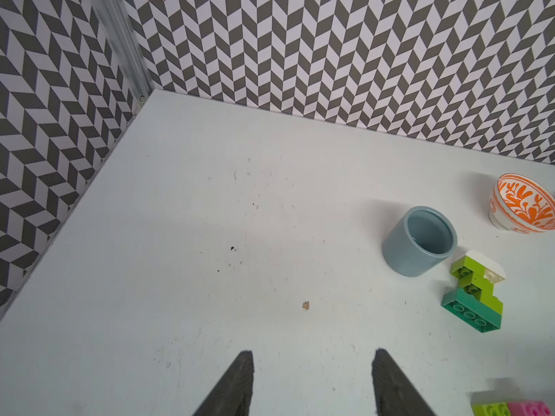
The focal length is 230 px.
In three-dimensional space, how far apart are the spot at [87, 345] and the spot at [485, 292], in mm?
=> 497 mm
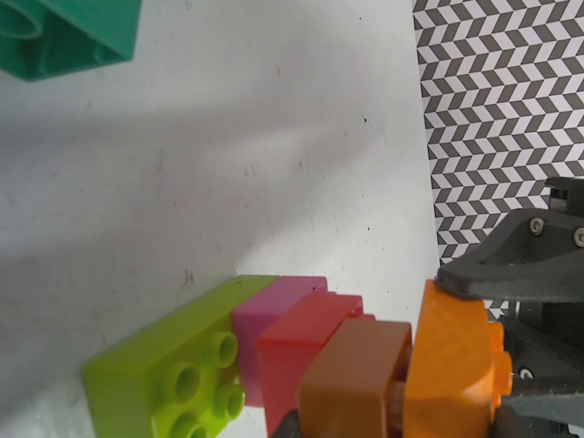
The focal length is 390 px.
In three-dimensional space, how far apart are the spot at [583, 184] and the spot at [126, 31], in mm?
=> 172 mm
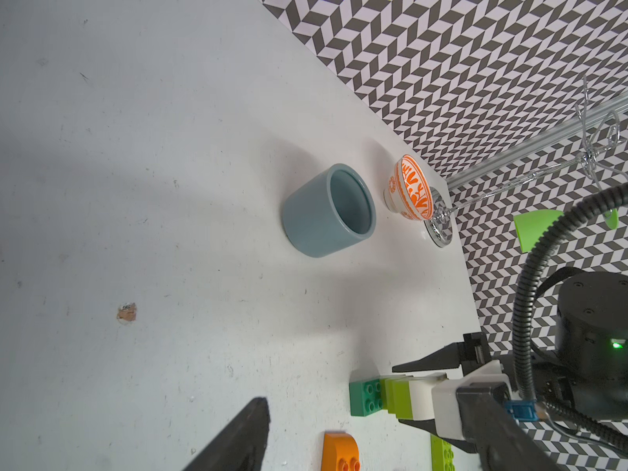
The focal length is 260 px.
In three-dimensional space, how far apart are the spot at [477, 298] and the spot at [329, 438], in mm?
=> 699 mm
